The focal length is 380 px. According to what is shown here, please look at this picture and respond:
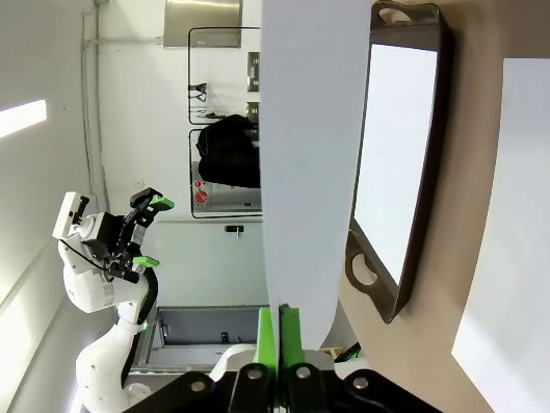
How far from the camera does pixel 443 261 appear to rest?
0.374 metres

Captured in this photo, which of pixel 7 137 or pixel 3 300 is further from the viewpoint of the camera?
pixel 7 137

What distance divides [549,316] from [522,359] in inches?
1.91

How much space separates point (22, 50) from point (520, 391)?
3339 millimetres

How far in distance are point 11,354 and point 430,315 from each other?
2717 mm

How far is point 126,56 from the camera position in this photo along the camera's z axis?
3.750 m

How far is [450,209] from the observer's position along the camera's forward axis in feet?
1.181

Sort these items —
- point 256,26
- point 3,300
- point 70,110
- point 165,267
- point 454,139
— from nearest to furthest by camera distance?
point 454,139, point 3,300, point 70,110, point 256,26, point 165,267

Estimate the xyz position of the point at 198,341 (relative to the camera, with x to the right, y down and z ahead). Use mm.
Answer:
(-1088, 1896, 4969)

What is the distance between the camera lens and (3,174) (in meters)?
2.171

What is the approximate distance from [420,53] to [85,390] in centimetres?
90.6

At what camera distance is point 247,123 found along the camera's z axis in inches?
157.87

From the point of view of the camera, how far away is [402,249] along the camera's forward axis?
0.464 meters

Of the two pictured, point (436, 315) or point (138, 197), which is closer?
point (436, 315)

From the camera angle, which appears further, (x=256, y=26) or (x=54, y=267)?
(x=256, y=26)

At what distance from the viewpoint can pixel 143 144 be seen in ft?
13.420

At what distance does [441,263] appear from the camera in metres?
0.376

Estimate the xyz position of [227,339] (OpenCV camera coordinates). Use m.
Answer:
(-0.672, 1.854, 4.985)

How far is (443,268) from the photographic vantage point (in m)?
0.374

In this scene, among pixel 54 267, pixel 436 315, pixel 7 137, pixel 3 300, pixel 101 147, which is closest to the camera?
pixel 436 315

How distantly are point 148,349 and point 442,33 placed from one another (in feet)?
16.086

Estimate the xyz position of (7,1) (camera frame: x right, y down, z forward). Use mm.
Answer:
(-1986, -1544, 1963)

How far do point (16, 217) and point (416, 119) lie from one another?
283.4 centimetres
